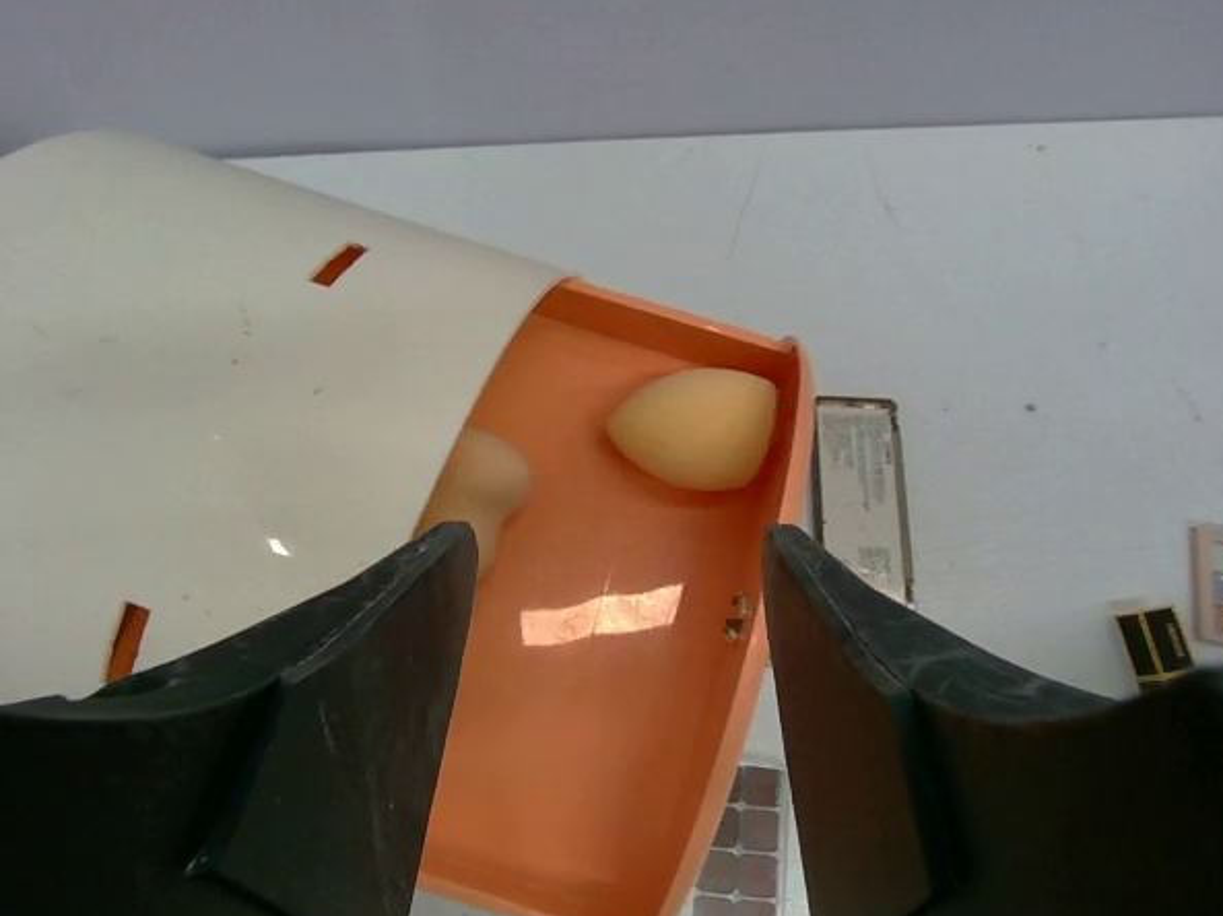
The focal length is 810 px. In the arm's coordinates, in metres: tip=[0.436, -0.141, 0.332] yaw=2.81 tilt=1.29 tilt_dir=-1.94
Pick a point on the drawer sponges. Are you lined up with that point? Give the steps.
Drawer sponges: at (696, 428)
Spot straight below the gripper: (583, 649)
Error right in the image ≈ 0.031 m
Error up in the image ≈ 0.064 m
Image right, in the arm's axes = (cos(yaw), sin(yaw)) = (cos(2.81), sin(2.81)) = (-0.946, 0.326)
Image up, in the arm's axes = (-sin(yaw), cos(yaw)) = (-0.326, -0.946)
Move = error right × image right + error up × image up = 0.031 × (-0.946, 0.326) + 0.064 × (-0.326, -0.946) = (-0.050, -0.050) m
Goal = tip + move = (0.436, -0.141) + (-0.050, -0.050) = (0.386, -0.191) m
Length of the move = √((-0.050)² + (-0.050)²) = 0.071 m
Lined up (within 0.02 m)? 0.071 ≥ 0.02, so no
